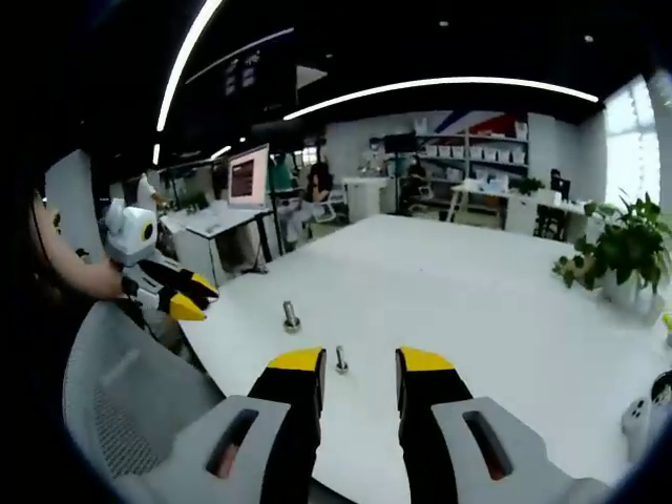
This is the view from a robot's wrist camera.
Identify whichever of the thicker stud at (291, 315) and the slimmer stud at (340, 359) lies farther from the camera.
The thicker stud.
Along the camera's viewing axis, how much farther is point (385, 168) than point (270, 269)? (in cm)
About 379.4 cm.
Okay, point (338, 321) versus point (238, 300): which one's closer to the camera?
Point (338, 321).
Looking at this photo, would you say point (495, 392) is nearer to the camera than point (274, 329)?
Yes.
